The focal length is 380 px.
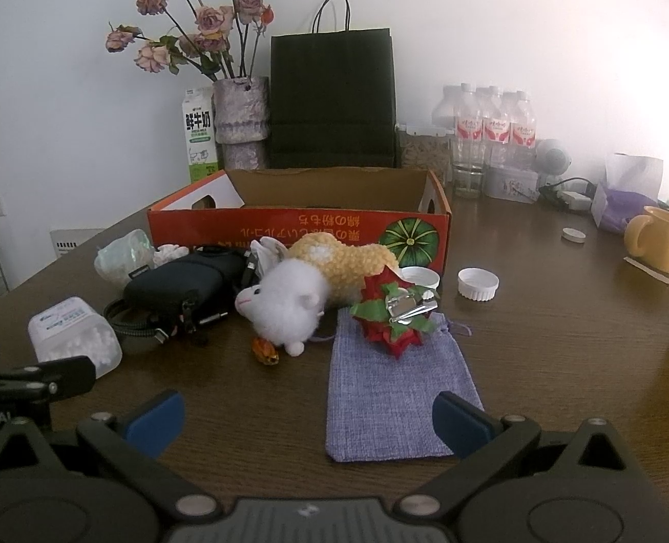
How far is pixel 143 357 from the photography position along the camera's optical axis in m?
0.273

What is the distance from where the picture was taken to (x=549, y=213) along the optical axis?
62.9cm

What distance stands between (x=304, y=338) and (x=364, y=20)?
0.761 metres

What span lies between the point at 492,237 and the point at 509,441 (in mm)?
473

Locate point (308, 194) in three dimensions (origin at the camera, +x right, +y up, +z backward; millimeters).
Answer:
(-40, 122, -593)

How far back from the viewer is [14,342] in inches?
11.21

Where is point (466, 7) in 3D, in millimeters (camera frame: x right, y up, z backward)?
(297, 584, -653)

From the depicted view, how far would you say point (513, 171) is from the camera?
0.672m

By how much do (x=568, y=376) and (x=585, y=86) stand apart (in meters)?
0.771

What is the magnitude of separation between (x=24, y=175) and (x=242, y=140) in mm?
1046

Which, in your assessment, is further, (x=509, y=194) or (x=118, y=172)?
(x=118, y=172)

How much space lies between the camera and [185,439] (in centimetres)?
20.3

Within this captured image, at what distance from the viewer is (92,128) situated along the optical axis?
95.4 cm

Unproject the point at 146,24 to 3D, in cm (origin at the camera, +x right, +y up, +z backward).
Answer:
(-49.4, 69.4, -78.7)

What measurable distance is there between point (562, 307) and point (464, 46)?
646 mm

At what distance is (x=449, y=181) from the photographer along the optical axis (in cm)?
74.3

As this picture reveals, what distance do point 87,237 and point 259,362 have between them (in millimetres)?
1199

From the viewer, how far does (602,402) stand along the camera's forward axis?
0.708 feet

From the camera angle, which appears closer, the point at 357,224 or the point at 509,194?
the point at 357,224

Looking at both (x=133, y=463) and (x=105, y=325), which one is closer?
(x=133, y=463)

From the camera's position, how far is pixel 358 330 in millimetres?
289

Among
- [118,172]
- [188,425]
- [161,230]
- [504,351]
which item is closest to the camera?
[188,425]

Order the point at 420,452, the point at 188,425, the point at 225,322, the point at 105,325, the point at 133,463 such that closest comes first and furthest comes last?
the point at 133,463
the point at 420,452
the point at 188,425
the point at 105,325
the point at 225,322
